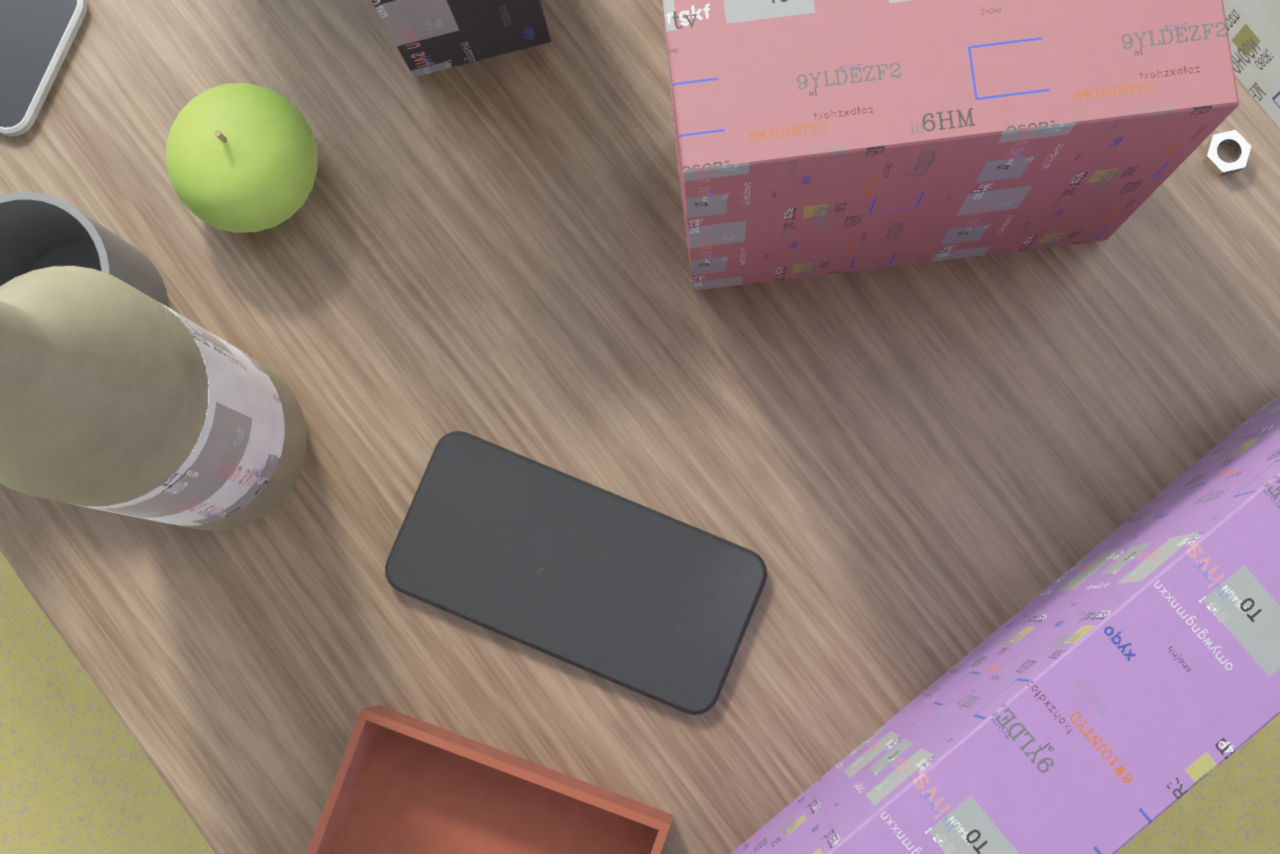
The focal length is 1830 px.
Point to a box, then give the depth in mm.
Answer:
[929, 125], 575 mm

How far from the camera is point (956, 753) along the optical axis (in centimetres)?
55.5

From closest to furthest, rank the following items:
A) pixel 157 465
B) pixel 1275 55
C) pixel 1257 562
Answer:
pixel 1257 562 < pixel 157 465 < pixel 1275 55

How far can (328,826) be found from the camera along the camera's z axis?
0.72 metres

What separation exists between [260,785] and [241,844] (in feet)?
0.08

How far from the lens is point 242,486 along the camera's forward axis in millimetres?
706

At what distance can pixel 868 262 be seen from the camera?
2.488 feet

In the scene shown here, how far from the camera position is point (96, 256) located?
785 millimetres

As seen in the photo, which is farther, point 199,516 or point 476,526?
point 476,526

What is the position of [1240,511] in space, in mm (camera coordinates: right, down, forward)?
(183, 26, 559)

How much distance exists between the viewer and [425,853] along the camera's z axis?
751mm

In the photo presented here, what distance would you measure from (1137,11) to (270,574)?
0.41m

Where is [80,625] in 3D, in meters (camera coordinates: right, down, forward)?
(-0.235, 0.083, 0.771)

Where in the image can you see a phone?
(576, 572)

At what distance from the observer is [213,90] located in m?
0.75

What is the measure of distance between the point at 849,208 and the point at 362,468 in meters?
0.24

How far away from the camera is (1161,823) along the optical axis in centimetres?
155.7

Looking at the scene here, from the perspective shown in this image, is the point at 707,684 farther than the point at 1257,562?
Yes

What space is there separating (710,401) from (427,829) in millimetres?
212
